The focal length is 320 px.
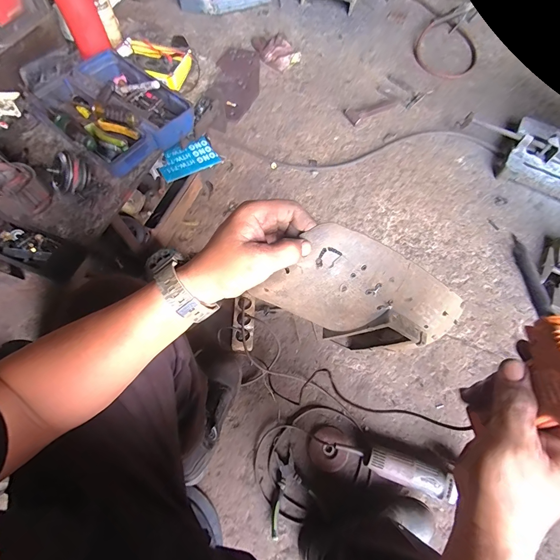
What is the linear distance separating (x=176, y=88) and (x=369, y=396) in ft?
2.992

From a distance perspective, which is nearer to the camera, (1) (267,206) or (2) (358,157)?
(1) (267,206)

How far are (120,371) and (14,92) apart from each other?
78.9 centimetres

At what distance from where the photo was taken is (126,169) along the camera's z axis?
2.203 ft

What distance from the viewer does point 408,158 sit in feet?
3.854

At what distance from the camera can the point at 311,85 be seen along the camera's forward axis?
132.1 cm

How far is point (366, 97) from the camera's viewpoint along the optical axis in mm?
1299

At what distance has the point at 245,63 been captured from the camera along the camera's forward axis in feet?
4.400

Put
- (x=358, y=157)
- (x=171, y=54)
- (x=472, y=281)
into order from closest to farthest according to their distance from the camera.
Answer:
1. (x=171, y=54)
2. (x=472, y=281)
3. (x=358, y=157)

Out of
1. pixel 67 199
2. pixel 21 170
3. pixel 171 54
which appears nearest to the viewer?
pixel 21 170

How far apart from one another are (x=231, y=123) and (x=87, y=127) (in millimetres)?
645

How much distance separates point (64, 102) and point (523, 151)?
4.538 ft

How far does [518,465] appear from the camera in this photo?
21.5cm

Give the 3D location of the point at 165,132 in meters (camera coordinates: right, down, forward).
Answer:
(-0.246, -0.316, 0.685)

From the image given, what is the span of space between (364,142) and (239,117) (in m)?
0.480

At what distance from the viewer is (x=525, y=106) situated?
4.386 feet

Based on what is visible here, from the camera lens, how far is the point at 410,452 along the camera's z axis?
74.0 centimetres

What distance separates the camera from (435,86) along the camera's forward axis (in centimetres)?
135.8

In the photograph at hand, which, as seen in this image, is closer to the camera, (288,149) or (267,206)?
(267,206)

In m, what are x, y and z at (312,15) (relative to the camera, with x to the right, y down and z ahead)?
(0.159, -1.274, 1.539)

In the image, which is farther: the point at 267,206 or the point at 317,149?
the point at 317,149

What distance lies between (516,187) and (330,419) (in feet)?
3.386

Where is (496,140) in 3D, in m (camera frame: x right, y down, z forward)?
(0.812, -0.526, 1.198)
